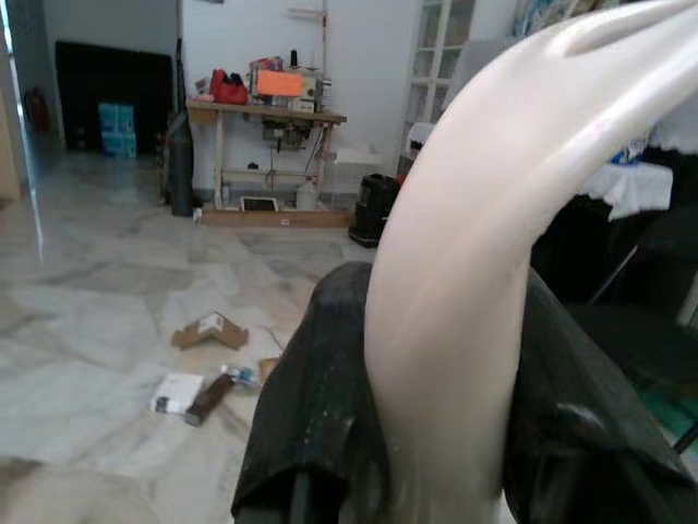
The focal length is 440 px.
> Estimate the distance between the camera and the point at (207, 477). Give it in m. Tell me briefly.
The scene depth at the point at (207, 477) is 1.032 m.
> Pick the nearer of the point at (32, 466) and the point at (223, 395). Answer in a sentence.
Looking at the point at (32, 466) and the point at (223, 395), the camera sits closer to the point at (32, 466).
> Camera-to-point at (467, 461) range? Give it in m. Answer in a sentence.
The z-distance from the camera to the point at (467, 461) is 0.061 m.
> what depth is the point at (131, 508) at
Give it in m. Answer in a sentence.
The camera sees the point at (131, 508) at a depth of 0.945 m.
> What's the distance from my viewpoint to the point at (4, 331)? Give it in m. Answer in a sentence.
As far as I can tell, the point at (4, 331) is 1.441 m from the camera.
